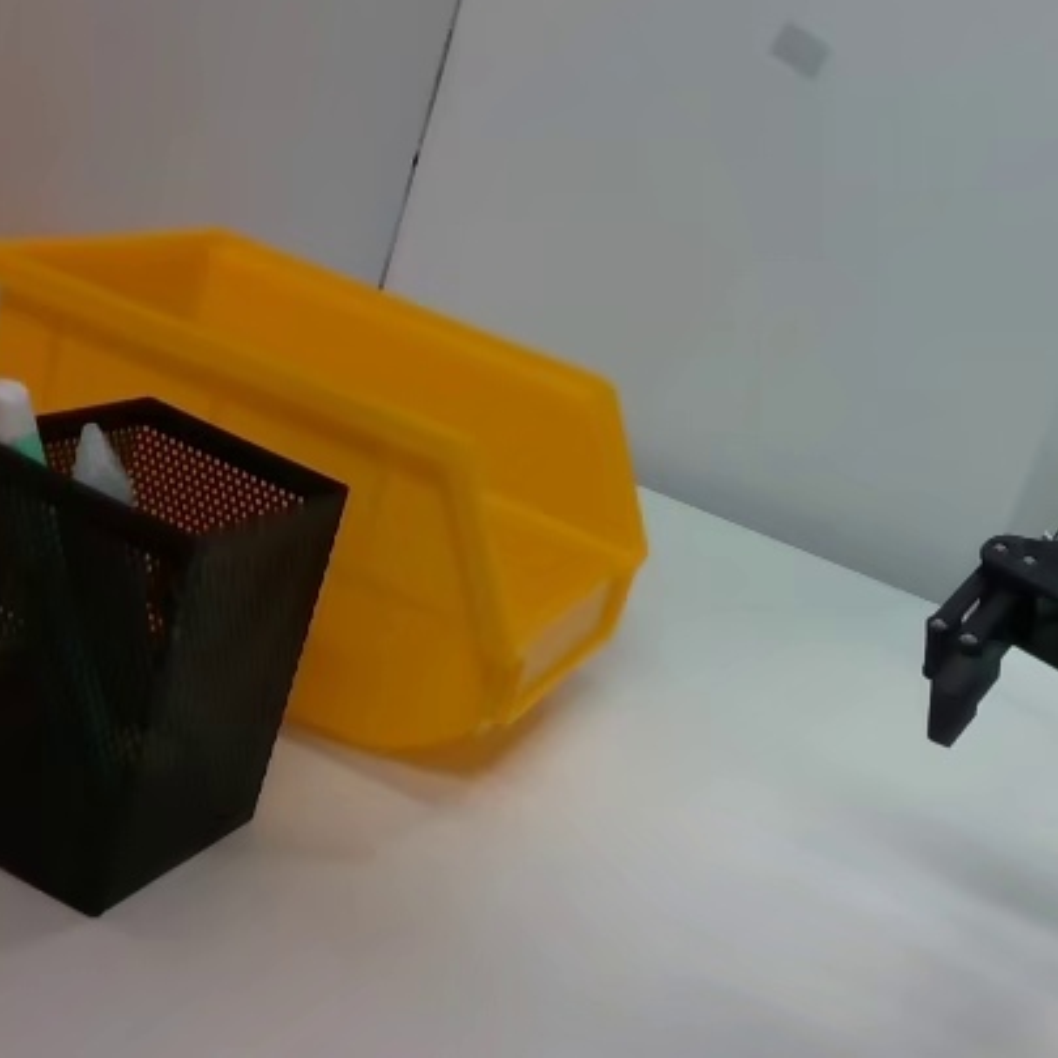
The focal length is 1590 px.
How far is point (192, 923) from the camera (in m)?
0.423
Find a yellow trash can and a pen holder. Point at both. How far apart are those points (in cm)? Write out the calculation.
Yellow trash can: pixel (492, 424), depth ≈ 62.3 cm
Pen holder: pixel (111, 646), depth ≈ 39.9 cm
Difference across the image ≈ 8.8 cm
Depth difference = 62.3 - 39.9 = 22.4 cm
Straight-line distance = sqrt(difference across the image^2 + depth difference^2) = sqrt(8.8^2 + 22.4^2) = 24.1 cm
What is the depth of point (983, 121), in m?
0.874
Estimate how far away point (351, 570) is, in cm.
51.6
